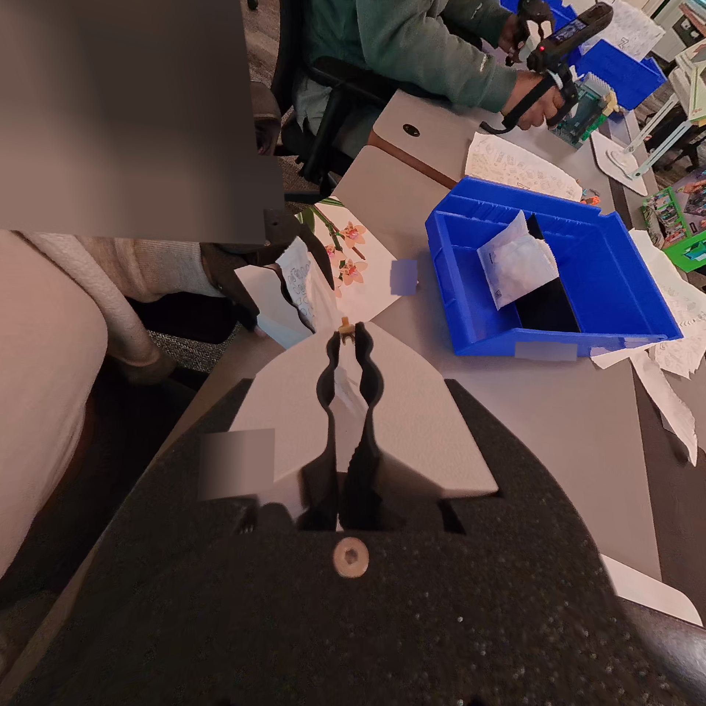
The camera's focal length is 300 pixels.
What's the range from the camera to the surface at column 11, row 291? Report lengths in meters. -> Somewhere near 0.174m.
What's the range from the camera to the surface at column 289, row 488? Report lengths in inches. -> Approximately 2.6in.
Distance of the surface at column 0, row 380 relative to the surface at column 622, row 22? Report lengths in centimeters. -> They're about 178.7cm apart.
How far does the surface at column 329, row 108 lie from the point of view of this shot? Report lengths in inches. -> Its depth is about 27.0in.
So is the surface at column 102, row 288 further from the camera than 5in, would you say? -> yes
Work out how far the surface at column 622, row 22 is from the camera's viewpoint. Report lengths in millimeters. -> I'd say 1000mm.
